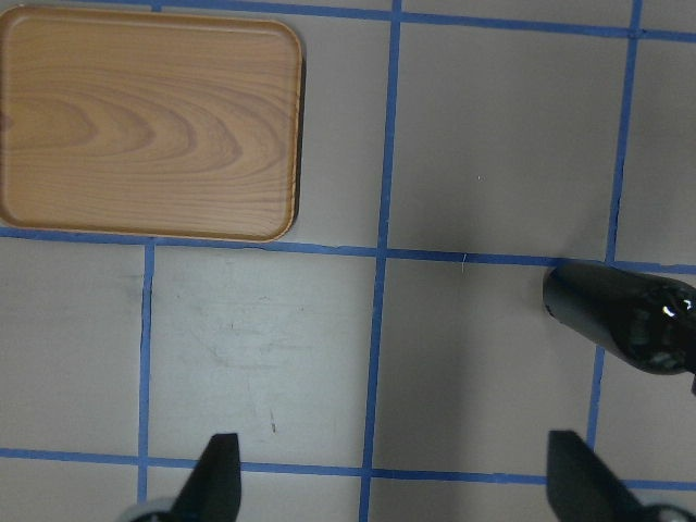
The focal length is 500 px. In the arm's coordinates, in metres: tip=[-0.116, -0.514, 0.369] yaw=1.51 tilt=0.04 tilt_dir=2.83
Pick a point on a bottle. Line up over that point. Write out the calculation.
Bottle: at (638, 315)
Where the gripper would land: (359, 293)
Error right in the image ≈ 0.198 m
Error up in the image ≈ 0.003 m
Image right, in the arm's axes = (cos(yaw), sin(yaw)) = (cos(1.51), sin(1.51)) = (0.061, 0.998)
Image up, in the arm's axes = (-sin(yaw), cos(yaw)) = (-0.998, 0.061)
Move = error right * image right + error up * image up = 0.198 * (0.061, 0.998) + 0.003 * (-0.998, 0.061) = (0.009, 0.198) m
New position = tip + move = (-0.116, -0.514) + (0.009, 0.198) = (-0.107, -0.316) m
Distance to move = sqrt(0.009^2 + 0.198^2) = 0.198 m
Lined up before the move (within 0.02 m)? 0.198 >= 0.02, so no
